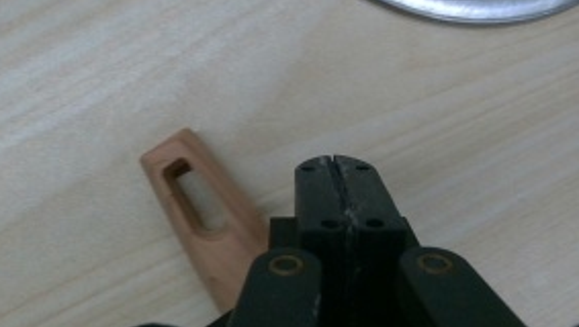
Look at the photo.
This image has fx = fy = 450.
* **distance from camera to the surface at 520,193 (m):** 0.14
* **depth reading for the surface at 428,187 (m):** 0.14
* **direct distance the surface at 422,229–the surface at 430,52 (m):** 0.05
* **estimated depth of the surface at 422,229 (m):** 0.14
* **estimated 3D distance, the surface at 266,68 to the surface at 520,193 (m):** 0.09
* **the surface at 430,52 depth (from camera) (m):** 0.14
